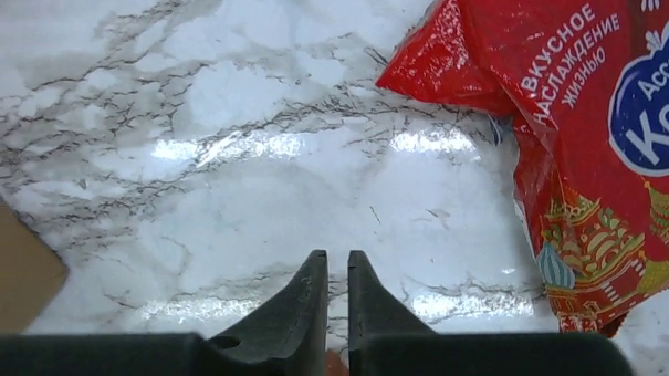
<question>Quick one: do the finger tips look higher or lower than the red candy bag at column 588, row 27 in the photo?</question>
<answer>The finger tips are lower in the photo.</answer>
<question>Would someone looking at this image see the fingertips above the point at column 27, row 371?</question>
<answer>Yes.</answer>
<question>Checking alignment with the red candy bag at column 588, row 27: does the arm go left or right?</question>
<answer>Right.</answer>
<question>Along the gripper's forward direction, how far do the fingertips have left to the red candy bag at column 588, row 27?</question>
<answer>It's 10.9 cm.</answer>
